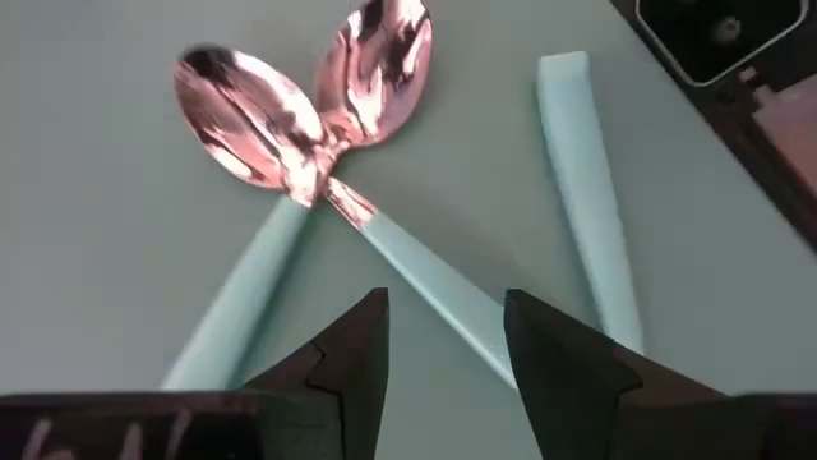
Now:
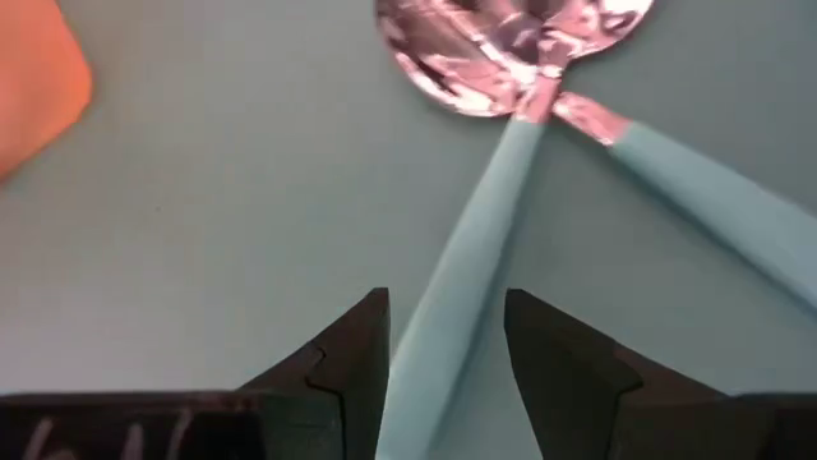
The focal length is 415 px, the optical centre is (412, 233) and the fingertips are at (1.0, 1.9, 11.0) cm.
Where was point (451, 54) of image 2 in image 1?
[230, 131]
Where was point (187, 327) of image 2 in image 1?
out of view
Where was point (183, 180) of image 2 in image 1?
out of view
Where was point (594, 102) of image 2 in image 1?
[353, 191]
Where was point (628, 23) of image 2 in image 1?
[391, 126]
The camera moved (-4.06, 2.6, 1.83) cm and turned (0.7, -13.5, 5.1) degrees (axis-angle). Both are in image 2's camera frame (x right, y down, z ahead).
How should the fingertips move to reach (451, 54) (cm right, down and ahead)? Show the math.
In image 1: (230, 131)
Lens distortion: small
With the camera's turn undone = (230, 131) rotated by (-0.7, 13.5, -5.1) degrees = (330, 155)
Disparity in x = 330 - 451 = -121 px
Pixels from centre = 330 - 412 = -82 px
Depth = (focal length × move right - pixels from centre × move ahead) / disparity = (415 × (-4.06) - (-82) × 1.83) / (-121) = (-1684.9 - (-150.06)) / (-121) = -1534.84 / (-121) = 12.7 cm
Right of the camera = (x - centre x) × depth / focal length = (451 - 412) × 12.7 / 415 = 1.2 cm
Down from the camera = (y - centre y) × depth / focal length = (54 - 233) × 12.7 / 415 = -5.5 cm
Offset = (right, down, depth) - fingertips = (1.2, -5.5, 12.7) - (1.0, 1.9, 11.0) = (0.2, -7.4, 1.7) cm
Between the fingers? no
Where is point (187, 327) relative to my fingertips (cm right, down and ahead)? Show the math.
In image 1: out of view, so can't triangulate
Depth ≈ 14.2 cm
Right of the camera = (x - centre x) × depth / focal length = (187 - 412) × 14.2 / 415 = -7.7 cm
Down from the camera = (y - centre y) × depth / focal length = (327 - 233) × 14.2 / 415 = 3.2 cm
Offset = (right, down, depth) - fingertips = (-7.7, 3.2, 14.2) - (1.0, 1.9, 11.0) = (-8.7, 1.3, 3.2) cm
Between the fingers? no
